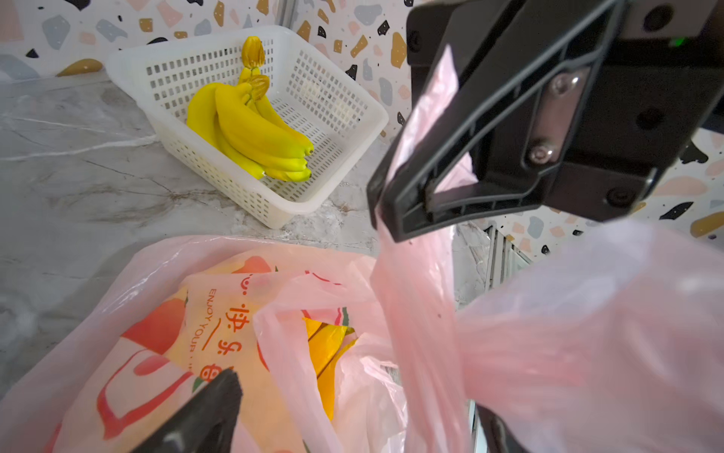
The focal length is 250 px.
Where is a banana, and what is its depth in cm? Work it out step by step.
Position in the image: (247, 129)
Endpoints: (217, 87), (276, 156)
Apparent span = √((276 - 217)² + (156 - 87)²) = 91 px
True span ≈ 11.7 cm
Distance from the camera = focal length · true span / apparent span = 250 · 11.7 / 91 = 32.1 cm
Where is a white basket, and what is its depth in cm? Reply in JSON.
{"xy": [320, 101], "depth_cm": 52.5}
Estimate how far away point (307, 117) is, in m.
0.536
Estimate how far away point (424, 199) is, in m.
0.072
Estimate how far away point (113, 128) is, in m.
0.337
